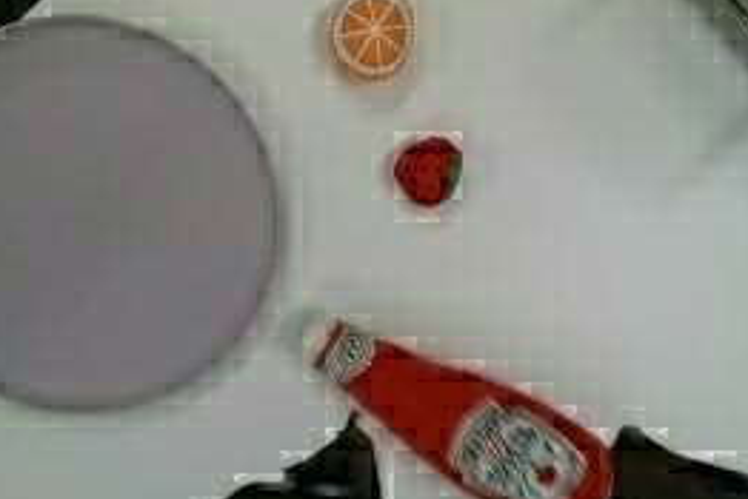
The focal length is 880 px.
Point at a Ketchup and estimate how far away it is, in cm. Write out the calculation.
Pixel: (521, 457)
Edges: (434, 465), (478, 376)
Size in the image = √((478 − 434)² + (465 − 376)²) = 99 px
Real size ≈ 5.9 cm
Distance = focal length × real size / size in the image = 880 × 5.9 / 99 = 52.4 cm
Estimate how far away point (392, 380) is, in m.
0.531
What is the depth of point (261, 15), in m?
0.563
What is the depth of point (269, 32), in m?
0.563
